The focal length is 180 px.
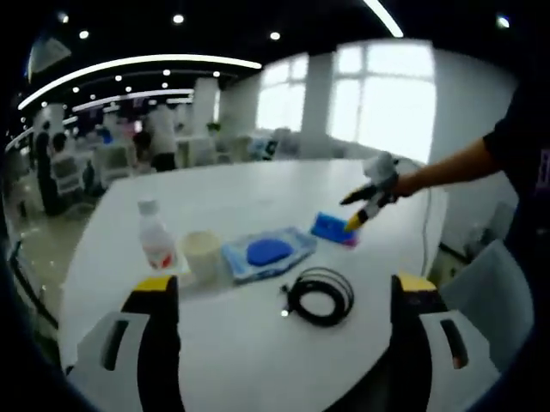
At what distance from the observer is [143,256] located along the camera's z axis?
319mm

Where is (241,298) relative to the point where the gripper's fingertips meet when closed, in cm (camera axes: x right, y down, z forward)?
(-6.8, 12.0, 15.9)

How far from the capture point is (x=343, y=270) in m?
0.369

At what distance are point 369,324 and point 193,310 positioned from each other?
30.2 cm

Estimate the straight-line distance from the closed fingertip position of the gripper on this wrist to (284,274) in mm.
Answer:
248

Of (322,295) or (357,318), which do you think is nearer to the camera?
(357,318)

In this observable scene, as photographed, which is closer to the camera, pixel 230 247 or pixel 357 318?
pixel 357 318

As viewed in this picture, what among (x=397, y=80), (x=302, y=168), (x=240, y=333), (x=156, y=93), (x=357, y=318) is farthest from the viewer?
(x=156, y=93)

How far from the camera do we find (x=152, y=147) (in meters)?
2.052

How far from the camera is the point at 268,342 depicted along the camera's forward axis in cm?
21.0

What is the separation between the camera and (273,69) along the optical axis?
142.25 inches

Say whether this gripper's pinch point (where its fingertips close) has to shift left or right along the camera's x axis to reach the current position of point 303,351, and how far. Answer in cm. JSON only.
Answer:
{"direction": "right", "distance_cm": 3.4}

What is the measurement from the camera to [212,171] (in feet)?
3.291

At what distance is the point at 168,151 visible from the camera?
2197 mm

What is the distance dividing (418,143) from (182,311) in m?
2.619

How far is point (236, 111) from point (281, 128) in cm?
308.1

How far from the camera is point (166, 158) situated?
2237 mm

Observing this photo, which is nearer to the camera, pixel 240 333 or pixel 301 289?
pixel 240 333

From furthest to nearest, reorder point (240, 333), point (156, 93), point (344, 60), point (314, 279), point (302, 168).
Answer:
point (156, 93)
point (344, 60)
point (302, 168)
point (314, 279)
point (240, 333)

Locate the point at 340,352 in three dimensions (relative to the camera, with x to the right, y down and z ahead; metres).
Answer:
(0.088, 0.227, 0.193)

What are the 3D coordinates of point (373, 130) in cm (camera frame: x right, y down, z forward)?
(131.4, -102.6, 225.4)

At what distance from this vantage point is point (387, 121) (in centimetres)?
205.1

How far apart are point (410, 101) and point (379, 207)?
2.376 m

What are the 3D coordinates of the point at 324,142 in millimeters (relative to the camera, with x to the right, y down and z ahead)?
(467, -645, 1913)

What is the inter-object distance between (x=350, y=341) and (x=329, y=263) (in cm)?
20.0

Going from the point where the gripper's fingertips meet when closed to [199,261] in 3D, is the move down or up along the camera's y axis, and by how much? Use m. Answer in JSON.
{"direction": "down", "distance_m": 0.050}

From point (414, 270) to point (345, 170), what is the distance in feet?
3.639
